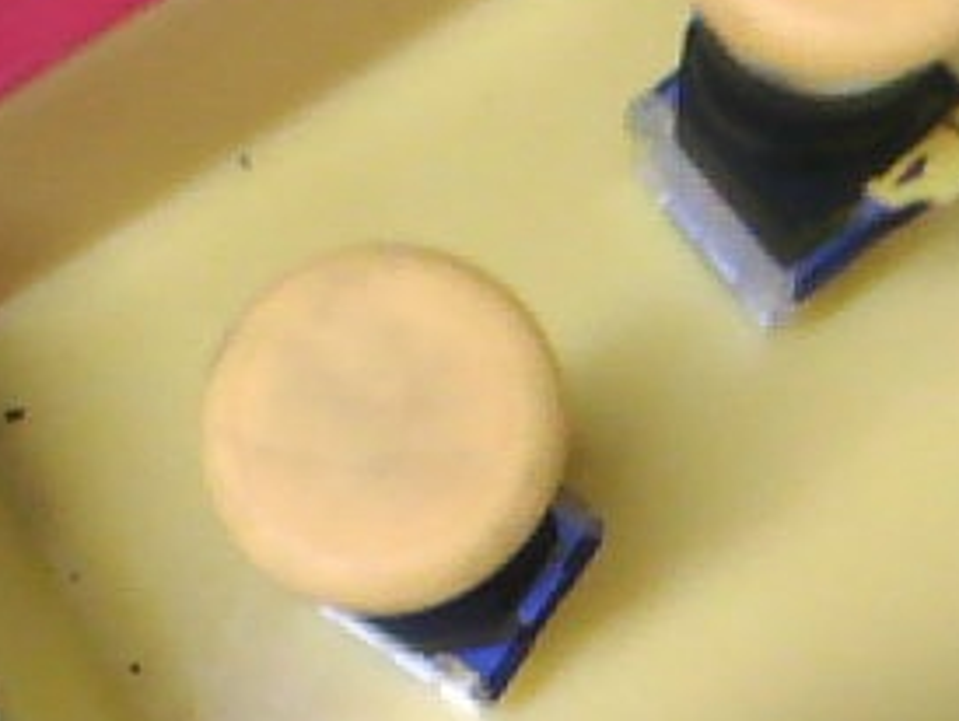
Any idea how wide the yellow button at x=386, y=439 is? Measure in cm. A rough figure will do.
Roughly 4 centimetres.
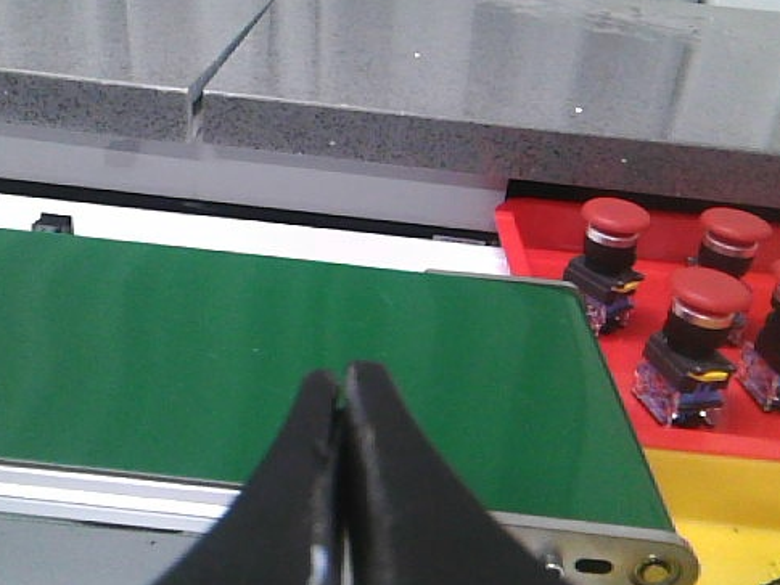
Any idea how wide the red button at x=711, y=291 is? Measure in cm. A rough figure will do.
Roughly 4 centimetres.
